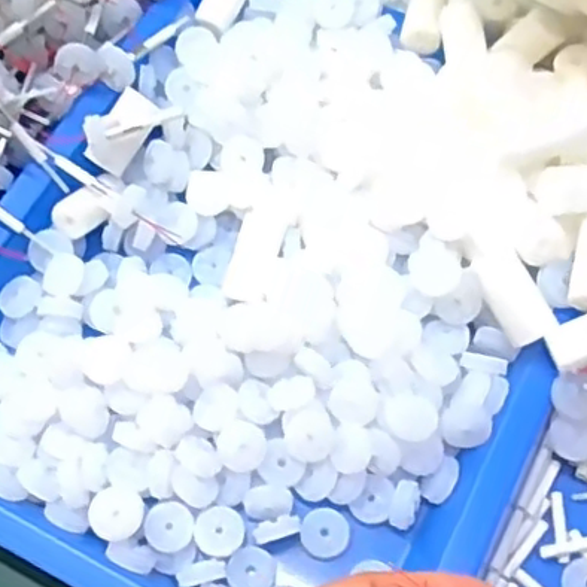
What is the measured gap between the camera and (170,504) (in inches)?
13.43

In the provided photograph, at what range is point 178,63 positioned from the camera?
1.407ft

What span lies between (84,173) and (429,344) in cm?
18.2

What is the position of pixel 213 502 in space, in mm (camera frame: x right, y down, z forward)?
(-34, 89, 347)

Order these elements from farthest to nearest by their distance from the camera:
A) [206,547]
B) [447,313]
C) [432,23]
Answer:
[432,23] > [447,313] > [206,547]

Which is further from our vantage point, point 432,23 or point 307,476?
point 432,23

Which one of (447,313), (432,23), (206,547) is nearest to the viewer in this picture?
(206,547)

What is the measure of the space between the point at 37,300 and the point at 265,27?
184 mm

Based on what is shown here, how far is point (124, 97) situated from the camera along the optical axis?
40.6cm

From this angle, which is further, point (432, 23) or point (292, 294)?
point (432, 23)

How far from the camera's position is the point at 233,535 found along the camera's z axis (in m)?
0.342

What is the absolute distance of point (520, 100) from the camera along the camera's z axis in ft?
1.293

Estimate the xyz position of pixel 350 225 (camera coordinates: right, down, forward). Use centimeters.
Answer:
(2.6, -3.1, 39.1)

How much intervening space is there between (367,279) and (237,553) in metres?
0.133

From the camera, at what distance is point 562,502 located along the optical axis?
359 mm

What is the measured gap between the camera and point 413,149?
399 mm

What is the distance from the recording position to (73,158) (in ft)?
1.311

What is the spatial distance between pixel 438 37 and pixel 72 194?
0.195 meters

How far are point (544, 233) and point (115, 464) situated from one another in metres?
0.208

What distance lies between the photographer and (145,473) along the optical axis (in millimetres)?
343

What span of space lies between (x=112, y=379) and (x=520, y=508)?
184 millimetres

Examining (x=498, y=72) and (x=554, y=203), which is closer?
(x=554, y=203)

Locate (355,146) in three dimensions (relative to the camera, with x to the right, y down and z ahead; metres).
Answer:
(0.029, -0.069, 0.404)
